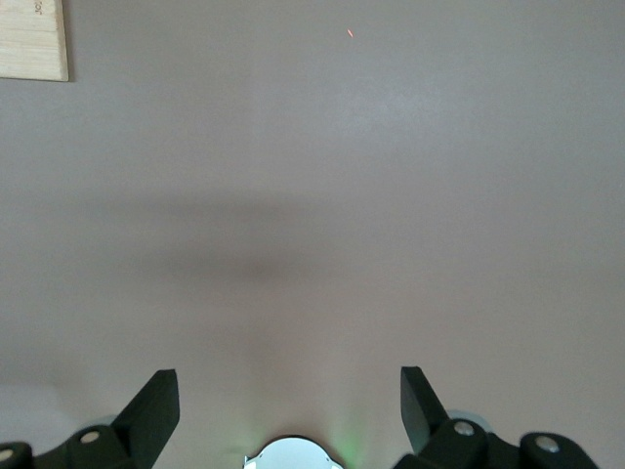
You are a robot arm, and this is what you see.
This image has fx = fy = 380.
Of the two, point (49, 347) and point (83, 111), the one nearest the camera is point (83, 111).
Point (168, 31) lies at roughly 54 centimetres from the camera.
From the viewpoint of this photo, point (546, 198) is 59 centimetres away.
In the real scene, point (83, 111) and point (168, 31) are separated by 18 centimetres, point to point.
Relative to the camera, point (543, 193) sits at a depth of 59 centimetres.
